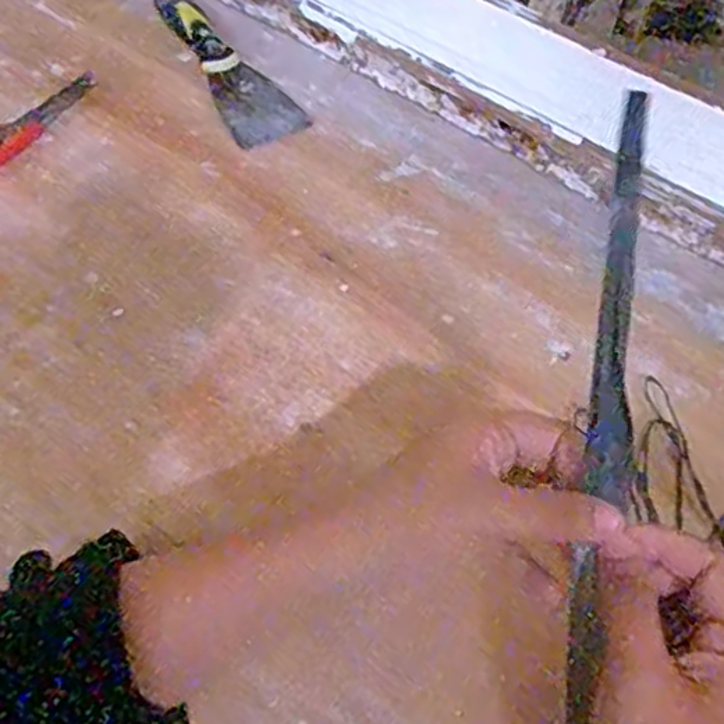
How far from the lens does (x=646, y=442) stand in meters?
0.451

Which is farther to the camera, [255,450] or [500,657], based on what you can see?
[255,450]

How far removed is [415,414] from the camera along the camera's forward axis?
1.494 ft

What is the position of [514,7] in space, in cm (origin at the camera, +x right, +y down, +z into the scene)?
(12.1, -28.1, 61.2)

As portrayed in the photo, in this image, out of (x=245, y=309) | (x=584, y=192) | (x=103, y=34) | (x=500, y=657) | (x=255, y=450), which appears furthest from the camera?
(x=103, y=34)

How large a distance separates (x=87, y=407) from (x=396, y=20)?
375 millimetres

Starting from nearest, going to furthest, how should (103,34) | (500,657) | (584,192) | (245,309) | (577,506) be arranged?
(577,506) < (500,657) < (245,309) < (584,192) < (103,34)

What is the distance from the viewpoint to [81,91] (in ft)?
1.903

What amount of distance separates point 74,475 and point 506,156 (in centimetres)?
34.9

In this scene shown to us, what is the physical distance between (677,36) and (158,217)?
196.1 cm

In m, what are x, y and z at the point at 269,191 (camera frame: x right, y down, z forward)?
(-0.062, -0.117, 0.543)

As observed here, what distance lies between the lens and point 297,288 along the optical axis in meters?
0.497

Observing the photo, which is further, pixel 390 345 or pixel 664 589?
pixel 390 345

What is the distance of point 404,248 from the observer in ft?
1.729

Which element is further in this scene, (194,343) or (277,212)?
(277,212)

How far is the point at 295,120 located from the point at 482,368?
240mm

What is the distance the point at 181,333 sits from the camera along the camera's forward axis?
47.4 cm

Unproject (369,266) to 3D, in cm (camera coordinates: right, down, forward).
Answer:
(0.5, -6.2, 51.3)

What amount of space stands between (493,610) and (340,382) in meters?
0.145

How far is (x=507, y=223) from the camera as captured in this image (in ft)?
1.788

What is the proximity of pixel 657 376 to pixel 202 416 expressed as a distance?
0.842ft

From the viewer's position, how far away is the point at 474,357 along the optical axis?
48.1 centimetres

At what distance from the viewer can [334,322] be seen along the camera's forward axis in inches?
19.12
